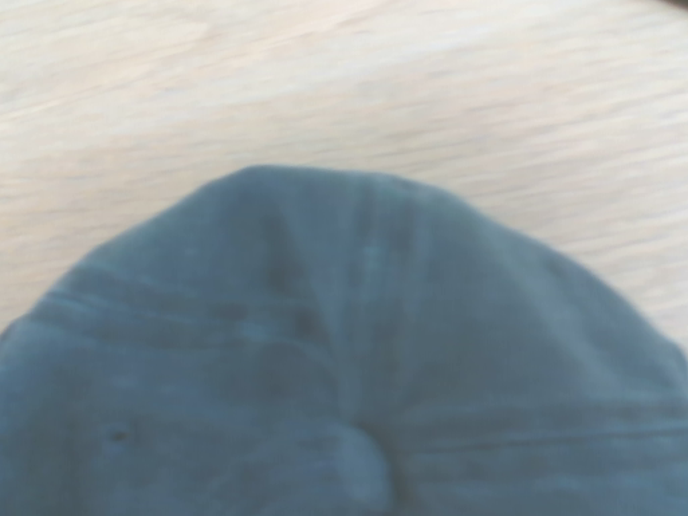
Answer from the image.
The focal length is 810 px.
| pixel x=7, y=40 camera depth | 248 millimetres |
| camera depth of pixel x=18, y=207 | 242 millimetres |
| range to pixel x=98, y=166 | 244 millimetres |
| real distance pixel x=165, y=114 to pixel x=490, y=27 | 102 millimetres |
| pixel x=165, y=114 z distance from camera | 246 millimetres |
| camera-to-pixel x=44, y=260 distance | 241 millimetres |
